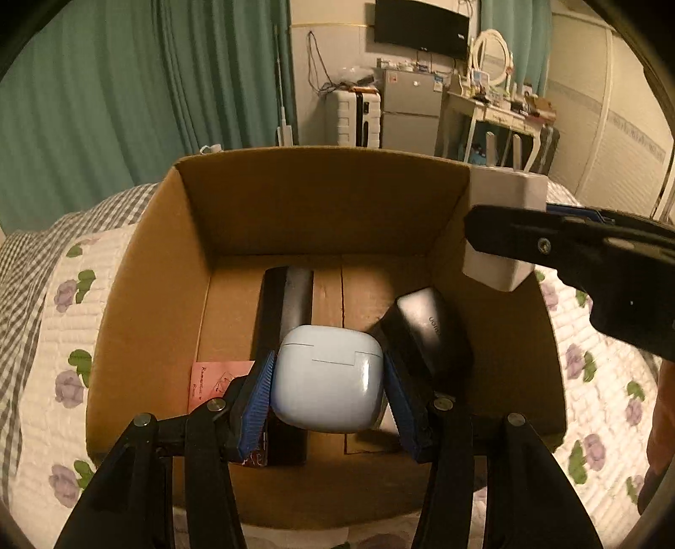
Q: As seen in the photo, which lies farther from the camera: point (260, 471) or point (338, 408)? Tell me briefly.
A: Between point (260, 471) and point (338, 408), the more distant from the lens is point (260, 471).
Q: Estimate the camera's range to point (326, 178). Tell me briefly.
A: Point (326, 178) is at a depth of 6.5 inches.
Q: how far point (250, 272) from point (326, 178)
Tell me briefly.
A: The vector from point (250, 272) to point (326, 178) has a length of 4.2 inches.
Q: How far does the camera sit from point (250, 272)? Tell me briefly.
A: The camera is separated from point (250, 272) by 8.7 inches.
Q: Measure point (164, 209) to point (374, 160), straight line. Tell me briefly.
A: Taking depth into account, point (164, 209) and point (374, 160) are 5.5 inches apart.
Q: Give me the range from the camera to point (164, 209). Tell me briefly.
A: The camera sees point (164, 209) at a depth of 5.3 inches.
